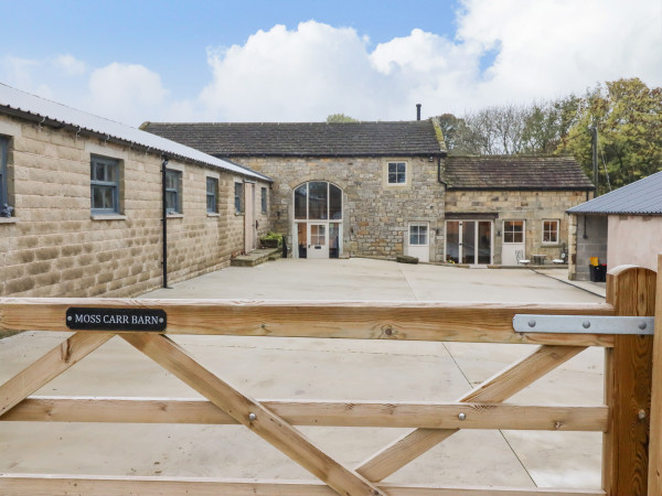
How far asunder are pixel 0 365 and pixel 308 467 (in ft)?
17.7

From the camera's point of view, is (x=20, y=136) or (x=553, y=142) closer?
(x=20, y=136)

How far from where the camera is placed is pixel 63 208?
28.3 ft

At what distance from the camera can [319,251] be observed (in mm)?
24516

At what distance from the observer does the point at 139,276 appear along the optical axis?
11438mm

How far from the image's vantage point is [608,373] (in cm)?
205

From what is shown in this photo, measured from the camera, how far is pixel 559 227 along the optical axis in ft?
78.6

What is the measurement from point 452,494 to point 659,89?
35994 mm

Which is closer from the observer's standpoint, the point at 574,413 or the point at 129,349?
the point at 574,413

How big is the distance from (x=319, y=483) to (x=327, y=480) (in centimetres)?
8

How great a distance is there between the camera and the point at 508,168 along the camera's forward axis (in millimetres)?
25047

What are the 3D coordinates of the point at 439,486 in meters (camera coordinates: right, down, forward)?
(0.43, 0.95, 2.22)

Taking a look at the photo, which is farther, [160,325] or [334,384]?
[334,384]

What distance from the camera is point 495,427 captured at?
210 centimetres

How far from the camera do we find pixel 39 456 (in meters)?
3.78

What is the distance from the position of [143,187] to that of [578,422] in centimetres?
1073

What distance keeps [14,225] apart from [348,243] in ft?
57.9

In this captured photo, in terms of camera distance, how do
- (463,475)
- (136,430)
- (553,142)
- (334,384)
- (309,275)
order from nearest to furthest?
(463,475)
(136,430)
(334,384)
(309,275)
(553,142)

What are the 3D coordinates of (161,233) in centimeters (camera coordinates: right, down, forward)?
(-380, -33, 1246)

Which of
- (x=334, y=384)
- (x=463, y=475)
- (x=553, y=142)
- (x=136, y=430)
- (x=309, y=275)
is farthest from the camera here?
(x=553, y=142)

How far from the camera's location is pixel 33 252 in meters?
7.87

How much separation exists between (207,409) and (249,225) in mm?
18672

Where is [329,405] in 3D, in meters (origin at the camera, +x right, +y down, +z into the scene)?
(-0.01, 0.62, 2.19)
